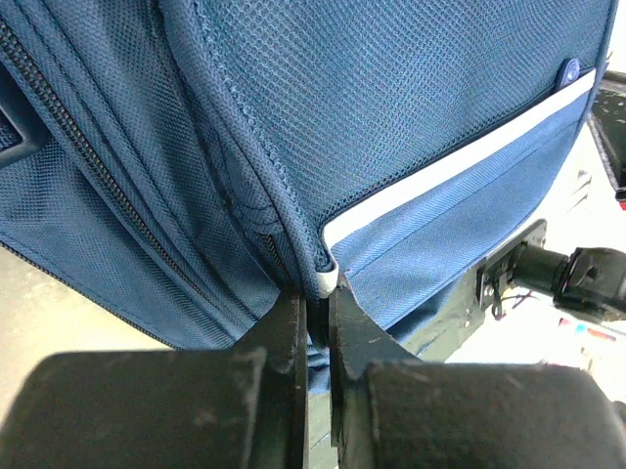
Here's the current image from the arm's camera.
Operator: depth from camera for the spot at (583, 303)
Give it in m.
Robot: 0.449 metres
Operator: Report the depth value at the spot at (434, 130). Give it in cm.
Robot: 14.5 centimetres
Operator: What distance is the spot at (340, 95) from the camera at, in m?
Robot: 0.113 metres
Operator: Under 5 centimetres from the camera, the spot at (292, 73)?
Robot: no
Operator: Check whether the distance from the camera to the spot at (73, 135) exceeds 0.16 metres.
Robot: no
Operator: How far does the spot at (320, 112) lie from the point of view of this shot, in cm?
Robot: 11.2 centimetres
